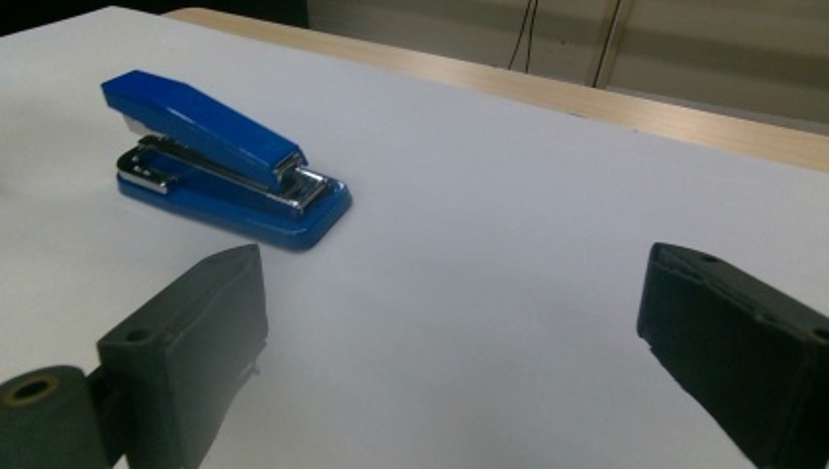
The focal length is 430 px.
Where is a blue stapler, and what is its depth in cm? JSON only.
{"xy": [214, 169], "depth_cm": 21.6}
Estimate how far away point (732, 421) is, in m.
0.072
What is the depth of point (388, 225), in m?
0.220
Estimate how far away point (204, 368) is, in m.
0.068
